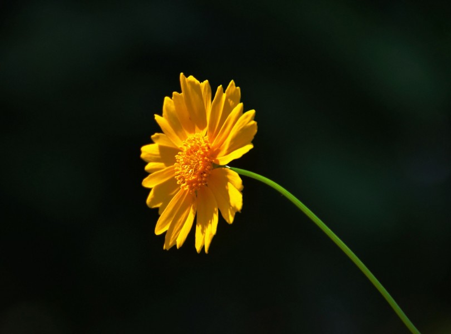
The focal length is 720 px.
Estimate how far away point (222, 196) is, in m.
0.19
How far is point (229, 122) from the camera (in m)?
0.19
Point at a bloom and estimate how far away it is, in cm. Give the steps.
Location: (197, 161)
Edges: (179, 246), (207, 81)
Span in pixels = sqrt((207 - 179)**2 + (246 - 81)**2) = 167 px
Physical span ~ 4.7 cm
Depth = focal length * physical span / span in pixels = 720 * 4.7 / 167 = 20.3 cm
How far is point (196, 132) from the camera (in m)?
0.20
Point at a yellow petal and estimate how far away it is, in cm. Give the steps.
Location: (206, 218)
Edges: (205, 251), (207, 186)
Span in pixels = sqrt((207 - 205)**2 + (251 - 186)**2) = 65 px
Physical span ~ 1.8 cm
Depth = focal length * physical span / span in pixels = 720 * 1.8 / 65 = 19.9 cm
